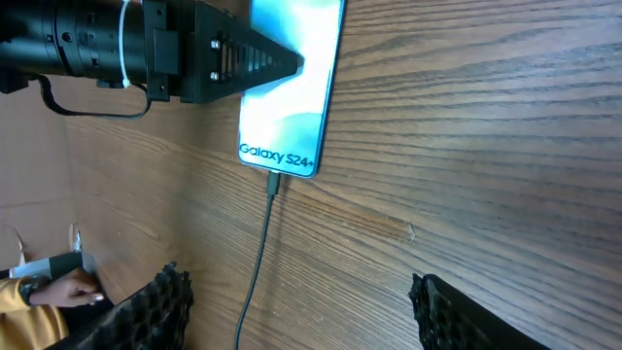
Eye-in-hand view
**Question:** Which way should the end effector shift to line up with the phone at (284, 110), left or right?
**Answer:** Left

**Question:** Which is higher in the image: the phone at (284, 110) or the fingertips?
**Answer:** The phone at (284, 110)

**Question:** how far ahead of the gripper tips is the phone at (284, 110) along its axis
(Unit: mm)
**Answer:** 204 mm

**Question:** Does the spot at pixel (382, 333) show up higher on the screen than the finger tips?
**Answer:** No

